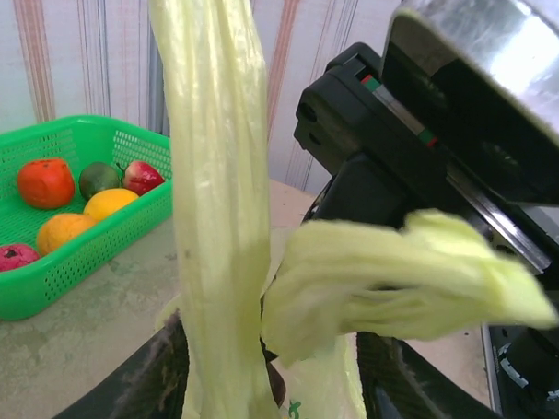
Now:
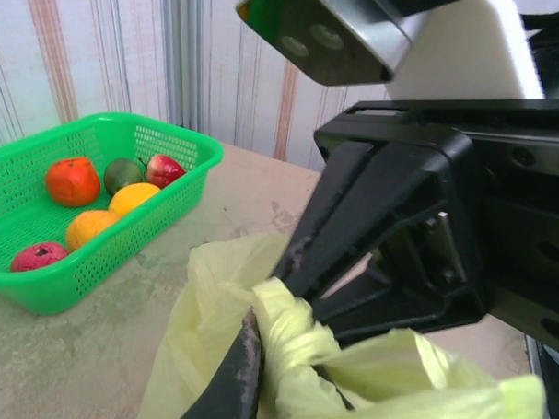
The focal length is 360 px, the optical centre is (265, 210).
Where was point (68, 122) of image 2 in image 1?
[45, 121]
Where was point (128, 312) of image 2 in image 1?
[98, 320]
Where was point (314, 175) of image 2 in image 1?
[290, 190]
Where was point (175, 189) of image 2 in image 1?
[154, 196]
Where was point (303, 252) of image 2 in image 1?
moved
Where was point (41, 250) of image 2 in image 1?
[10, 252]
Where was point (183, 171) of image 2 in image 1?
[162, 179]
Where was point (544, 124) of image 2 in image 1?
moved
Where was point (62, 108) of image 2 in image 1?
[39, 107]
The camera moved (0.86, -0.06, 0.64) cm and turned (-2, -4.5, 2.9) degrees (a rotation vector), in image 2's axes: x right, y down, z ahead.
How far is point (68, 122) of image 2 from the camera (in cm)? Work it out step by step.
Match in image 1: (45, 121)
Lens distortion: small
Without the rotation = (45, 121) rotated by (2, 4.5, -2.9) degrees = (76, 122)
Shift in x = 76 − 68 = 8 px, too small to triangulate
Depth by eye ≈ 61.5 cm
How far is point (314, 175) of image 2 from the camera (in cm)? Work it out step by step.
Match in image 1: (290, 190)
Lens distortion: small
Without the rotation = (290, 190) rotated by (2, 4.5, -2.9) degrees = (317, 175)
Shift in x = 317 − 314 = 3 px, too small to triangulate
Depth by eye ≈ 72.8 cm
